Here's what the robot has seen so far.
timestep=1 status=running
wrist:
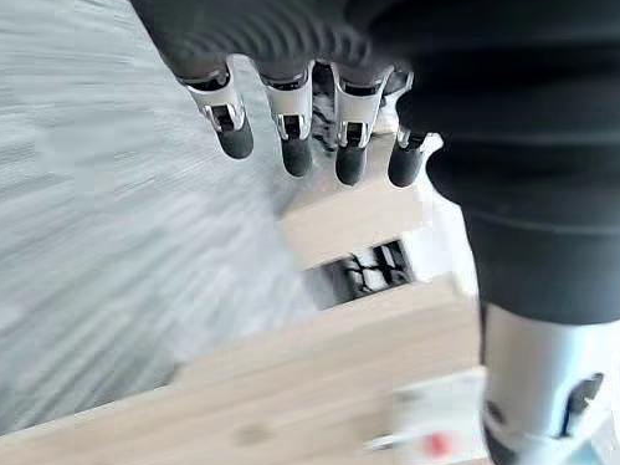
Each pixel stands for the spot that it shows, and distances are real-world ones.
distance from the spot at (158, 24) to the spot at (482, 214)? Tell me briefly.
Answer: Around 7.5 cm.
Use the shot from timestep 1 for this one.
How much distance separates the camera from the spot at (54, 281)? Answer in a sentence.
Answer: I'd say 88.6 cm.
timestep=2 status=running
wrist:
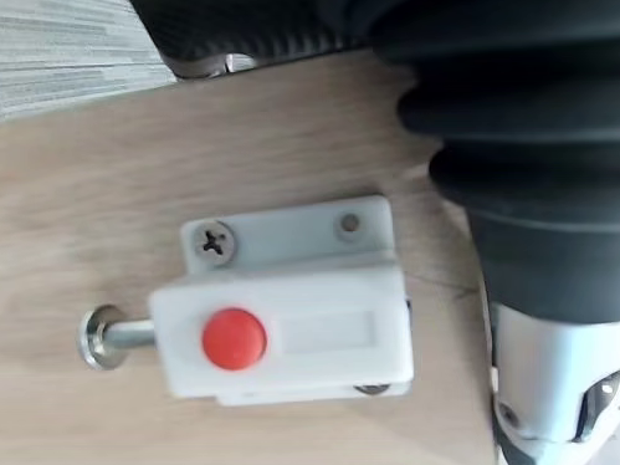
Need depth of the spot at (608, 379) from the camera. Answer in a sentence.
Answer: It's roughly 7.6 cm from the lens.
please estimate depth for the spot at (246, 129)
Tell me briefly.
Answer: Around 9.9 cm.
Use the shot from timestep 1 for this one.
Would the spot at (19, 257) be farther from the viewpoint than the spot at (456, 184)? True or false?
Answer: True.
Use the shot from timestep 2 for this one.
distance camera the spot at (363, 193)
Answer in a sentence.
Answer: That's 9.6 cm.
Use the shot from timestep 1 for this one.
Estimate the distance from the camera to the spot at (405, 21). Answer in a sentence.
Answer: It's about 5.6 cm away.
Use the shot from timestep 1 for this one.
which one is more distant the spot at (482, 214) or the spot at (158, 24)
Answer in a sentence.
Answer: The spot at (158, 24) is more distant.
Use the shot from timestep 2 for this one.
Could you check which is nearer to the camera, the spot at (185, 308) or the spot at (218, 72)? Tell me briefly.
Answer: The spot at (185, 308), by the look of it.
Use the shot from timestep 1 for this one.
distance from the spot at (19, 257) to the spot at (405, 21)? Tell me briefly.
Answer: Straight line: 100.2 cm.
